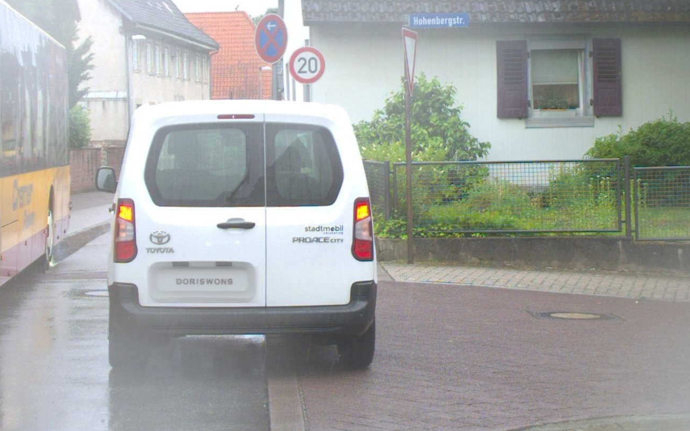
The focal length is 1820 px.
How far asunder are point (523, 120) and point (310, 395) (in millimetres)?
18985

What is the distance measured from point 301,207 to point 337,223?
0.26 metres

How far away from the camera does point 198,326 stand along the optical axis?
11560 mm

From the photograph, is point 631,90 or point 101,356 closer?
point 101,356

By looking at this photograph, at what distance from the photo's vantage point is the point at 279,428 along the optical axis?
10937mm

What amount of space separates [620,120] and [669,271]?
1042 centimetres

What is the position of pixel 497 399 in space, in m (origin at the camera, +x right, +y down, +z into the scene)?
(0.94, 1.13, 11.38)

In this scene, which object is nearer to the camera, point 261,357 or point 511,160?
point 261,357

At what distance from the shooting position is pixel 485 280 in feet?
61.7

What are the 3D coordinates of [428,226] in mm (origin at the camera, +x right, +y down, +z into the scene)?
(929, 120, 20453)

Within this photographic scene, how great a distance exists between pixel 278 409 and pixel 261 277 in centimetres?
85

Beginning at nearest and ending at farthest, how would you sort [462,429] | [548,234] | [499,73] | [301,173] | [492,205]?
1. [462,429]
2. [301,173]
3. [548,234]
4. [492,205]
5. [499,73]

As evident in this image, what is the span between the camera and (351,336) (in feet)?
38.3

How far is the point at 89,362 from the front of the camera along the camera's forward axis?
11.5 meters

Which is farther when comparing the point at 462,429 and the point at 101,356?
the point at 101,356

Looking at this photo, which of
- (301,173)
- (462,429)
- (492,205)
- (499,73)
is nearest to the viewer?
(462,429)

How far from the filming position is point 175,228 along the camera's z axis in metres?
11.6

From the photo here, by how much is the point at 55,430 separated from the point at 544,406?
9.88 ft

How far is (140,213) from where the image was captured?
11.6 meters

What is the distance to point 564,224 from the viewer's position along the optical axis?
79.9 feet

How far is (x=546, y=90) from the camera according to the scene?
29.9 meters

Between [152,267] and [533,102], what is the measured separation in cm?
1887

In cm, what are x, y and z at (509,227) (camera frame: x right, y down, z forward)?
(183, 13, 2038)
